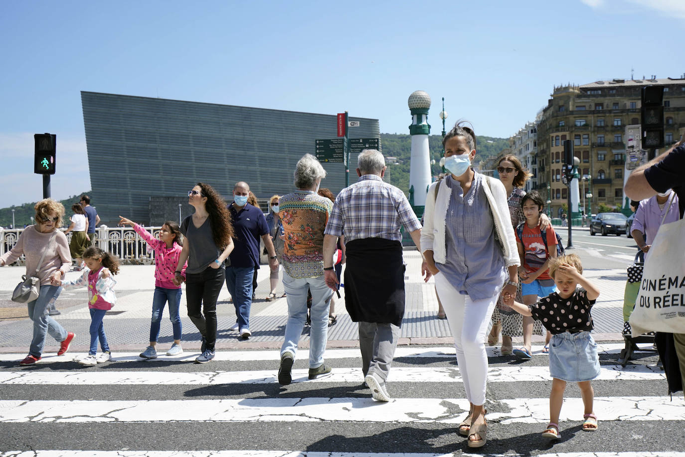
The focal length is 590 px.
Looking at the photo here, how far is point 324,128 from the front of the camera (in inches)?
2469

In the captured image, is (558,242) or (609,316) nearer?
(558,242)

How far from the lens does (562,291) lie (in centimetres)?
384

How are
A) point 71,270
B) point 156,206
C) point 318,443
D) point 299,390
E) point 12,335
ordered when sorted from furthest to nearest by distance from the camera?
point 156,206 > point 71,270 > point 12,335 > point 299,390 > point 318,443

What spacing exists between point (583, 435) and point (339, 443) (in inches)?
60.6

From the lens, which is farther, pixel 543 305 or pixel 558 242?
pixel 558 242

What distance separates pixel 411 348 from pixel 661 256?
14.2ft

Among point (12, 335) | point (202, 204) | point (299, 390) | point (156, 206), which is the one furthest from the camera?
point (156, 206)

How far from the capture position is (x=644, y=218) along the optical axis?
252 inches

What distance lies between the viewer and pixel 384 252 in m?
4.68

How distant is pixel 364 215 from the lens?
15.5 ft

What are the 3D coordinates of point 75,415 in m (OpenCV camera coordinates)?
(-2.02, 1.41, 4.49)

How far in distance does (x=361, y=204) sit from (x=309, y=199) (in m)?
0.80

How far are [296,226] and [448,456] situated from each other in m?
2.54

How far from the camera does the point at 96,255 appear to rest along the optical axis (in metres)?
6.44

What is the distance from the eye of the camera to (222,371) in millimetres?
5801

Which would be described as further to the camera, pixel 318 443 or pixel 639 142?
pixel 639 142

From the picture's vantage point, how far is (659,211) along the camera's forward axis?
6172 mm

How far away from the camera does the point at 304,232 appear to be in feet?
17.5

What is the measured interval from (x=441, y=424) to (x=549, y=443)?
73cm

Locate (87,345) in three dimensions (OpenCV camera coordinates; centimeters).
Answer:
(-307, 141, 716)

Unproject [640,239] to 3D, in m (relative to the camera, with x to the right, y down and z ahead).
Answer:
(3.35, 0.13, 6.67)

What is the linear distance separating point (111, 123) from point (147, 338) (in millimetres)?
49758
